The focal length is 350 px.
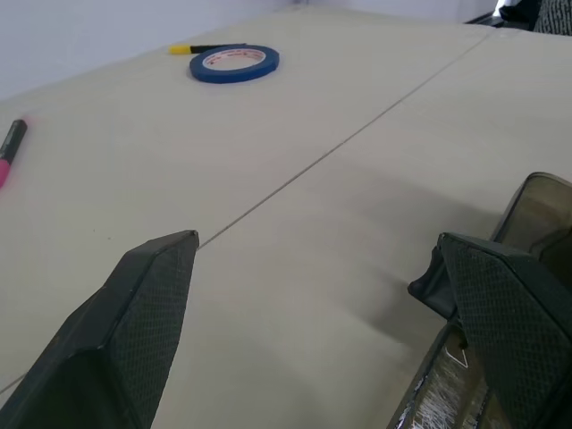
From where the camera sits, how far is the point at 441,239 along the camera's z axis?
0.101 metres

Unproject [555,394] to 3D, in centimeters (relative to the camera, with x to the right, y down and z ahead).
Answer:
(4.6, 3.1, 6.0)

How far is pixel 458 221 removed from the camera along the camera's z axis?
0.716 ft

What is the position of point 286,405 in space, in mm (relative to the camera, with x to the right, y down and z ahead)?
(0, 77, 142)

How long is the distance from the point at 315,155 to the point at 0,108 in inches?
16.25

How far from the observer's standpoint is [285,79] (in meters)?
0.434

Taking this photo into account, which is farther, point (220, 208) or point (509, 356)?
point (220, 208)

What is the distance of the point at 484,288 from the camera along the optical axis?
0.079 meters

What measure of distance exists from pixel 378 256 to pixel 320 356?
7.0 centimetres

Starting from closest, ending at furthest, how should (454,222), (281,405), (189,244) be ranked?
(189,244) → (281,405) → (454,222)

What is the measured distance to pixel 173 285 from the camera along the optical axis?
0.081 m

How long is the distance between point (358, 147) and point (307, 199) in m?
0.083

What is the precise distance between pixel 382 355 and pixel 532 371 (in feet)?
0.321

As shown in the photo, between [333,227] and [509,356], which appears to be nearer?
[509,356]

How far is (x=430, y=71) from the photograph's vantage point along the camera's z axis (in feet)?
1.380

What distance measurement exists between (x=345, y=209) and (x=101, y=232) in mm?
166

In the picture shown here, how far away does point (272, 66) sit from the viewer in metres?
0.459

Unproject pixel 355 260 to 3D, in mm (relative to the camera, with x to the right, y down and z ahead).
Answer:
(39, 25, 201)

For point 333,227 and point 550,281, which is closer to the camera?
point 550,281

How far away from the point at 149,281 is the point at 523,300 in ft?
0.238

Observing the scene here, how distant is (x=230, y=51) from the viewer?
51.8cm

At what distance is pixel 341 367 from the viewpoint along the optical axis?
15.4cm

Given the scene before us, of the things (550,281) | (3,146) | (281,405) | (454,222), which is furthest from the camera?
(3,146)
